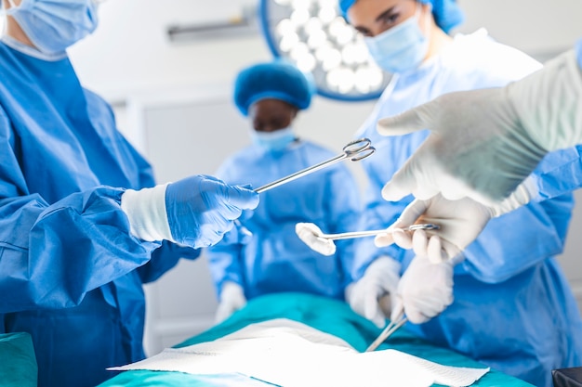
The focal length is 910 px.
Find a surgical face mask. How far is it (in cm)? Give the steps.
Location: (399, 46)
Edge pixels: (373, 58), (424, 35)
Span in the image = √((424 - 373)² + (58 - 35)²) = 56 px
True span ≈ 12.9 cm
Depth = focal length · true span / span in the image = 910 · 12.9 / 56 = 209.6 cm
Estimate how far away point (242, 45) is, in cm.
302.6
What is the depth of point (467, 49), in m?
2.016
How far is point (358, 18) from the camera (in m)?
2.113
